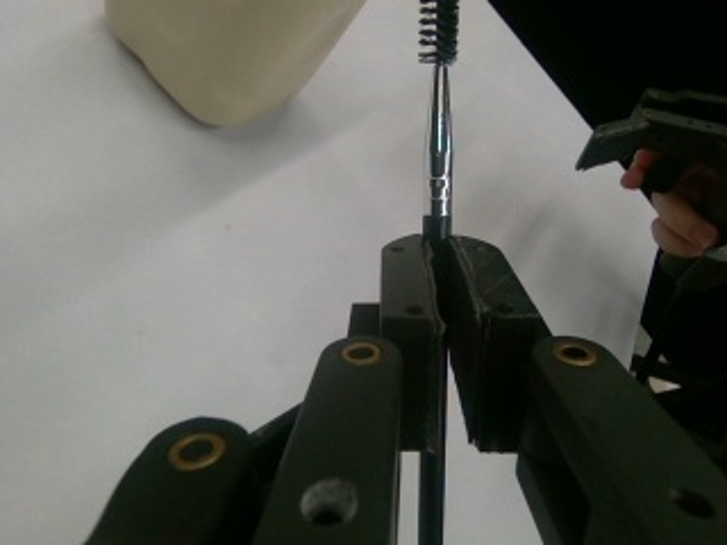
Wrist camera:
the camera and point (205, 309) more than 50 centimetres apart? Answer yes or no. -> no
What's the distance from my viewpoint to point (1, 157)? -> 18.6 centimetres
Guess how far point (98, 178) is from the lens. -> 20.3 centimetres
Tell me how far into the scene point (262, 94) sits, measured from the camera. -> 22.8 centimetres
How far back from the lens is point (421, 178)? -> 32.0 centimetres
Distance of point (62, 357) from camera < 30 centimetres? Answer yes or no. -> yes
